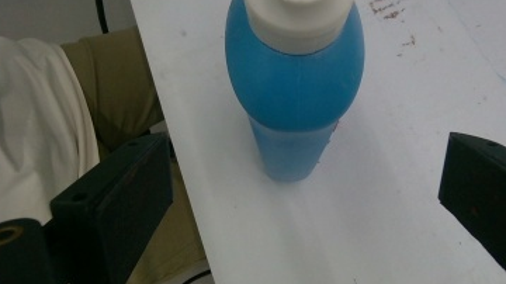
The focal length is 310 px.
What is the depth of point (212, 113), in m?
0.279
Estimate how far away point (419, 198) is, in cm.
25.6
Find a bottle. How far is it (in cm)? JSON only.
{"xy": [294, 37], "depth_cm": 8.6}
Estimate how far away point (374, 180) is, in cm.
26.1
